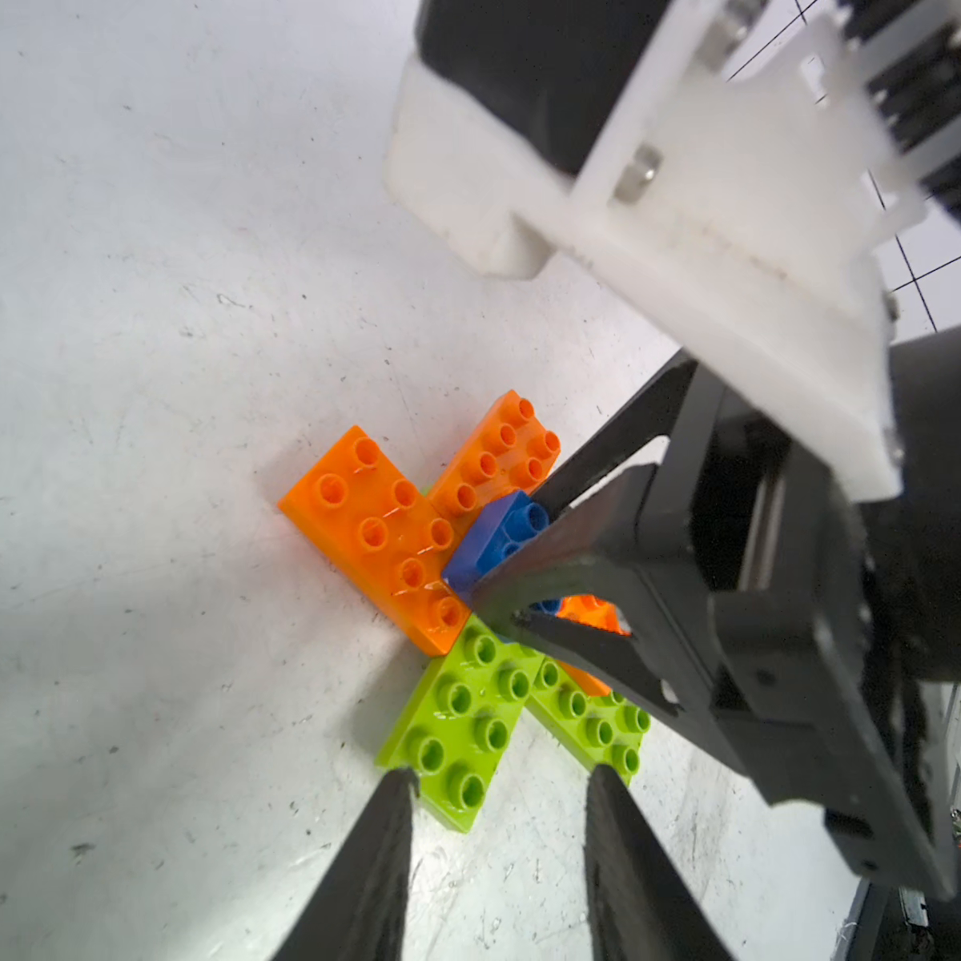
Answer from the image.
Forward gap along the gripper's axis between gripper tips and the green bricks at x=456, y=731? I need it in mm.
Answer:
Something like 44 millimetres.
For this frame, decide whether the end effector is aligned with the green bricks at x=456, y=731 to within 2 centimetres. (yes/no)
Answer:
No.
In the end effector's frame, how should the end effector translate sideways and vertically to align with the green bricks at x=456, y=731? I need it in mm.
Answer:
Go 4 millimetres left and 40 millimetres down.
